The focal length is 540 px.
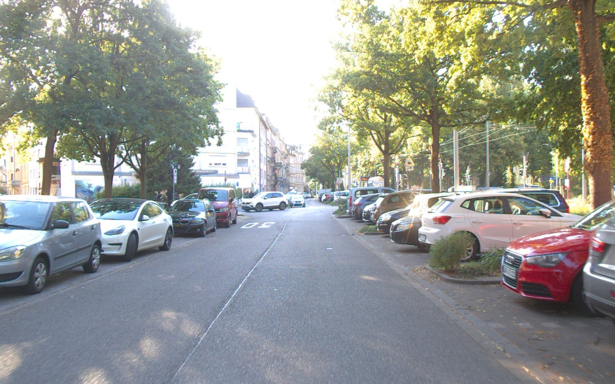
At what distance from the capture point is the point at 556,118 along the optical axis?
1651cm

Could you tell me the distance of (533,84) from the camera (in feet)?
57.9

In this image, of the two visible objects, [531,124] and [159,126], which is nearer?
[531,124]

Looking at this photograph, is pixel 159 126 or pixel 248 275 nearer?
pixel 248 275

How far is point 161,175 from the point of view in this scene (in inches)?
2080

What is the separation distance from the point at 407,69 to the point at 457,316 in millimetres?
14244

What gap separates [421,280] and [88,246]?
6334mm

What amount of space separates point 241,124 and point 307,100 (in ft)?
149

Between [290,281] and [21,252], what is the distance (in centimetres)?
423

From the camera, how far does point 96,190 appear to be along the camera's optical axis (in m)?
64.5

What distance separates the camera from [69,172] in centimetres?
6381

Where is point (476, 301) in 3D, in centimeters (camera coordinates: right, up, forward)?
(232, -144, 733)

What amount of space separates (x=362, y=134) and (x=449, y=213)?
86.2 ft

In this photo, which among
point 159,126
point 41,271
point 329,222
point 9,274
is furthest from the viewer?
point 329,222

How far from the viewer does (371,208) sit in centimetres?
2670

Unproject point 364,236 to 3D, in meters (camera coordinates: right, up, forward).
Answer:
(2.13, -1.59, 20.21)

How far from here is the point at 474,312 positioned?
263 inches

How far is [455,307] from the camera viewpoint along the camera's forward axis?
277 inches

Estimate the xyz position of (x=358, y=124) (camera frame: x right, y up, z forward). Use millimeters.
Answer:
(3075, 3889, 32157)

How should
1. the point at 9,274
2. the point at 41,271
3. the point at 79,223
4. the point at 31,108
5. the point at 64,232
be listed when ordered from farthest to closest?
1. the point at 31,108
2. the point at 79,223
3. the point at 64,232
4. the point at 41,271
5. the point at 9,274

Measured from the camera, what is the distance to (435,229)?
11.6m

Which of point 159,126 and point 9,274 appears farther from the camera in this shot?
point 159,126

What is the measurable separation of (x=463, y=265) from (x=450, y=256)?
1156mm
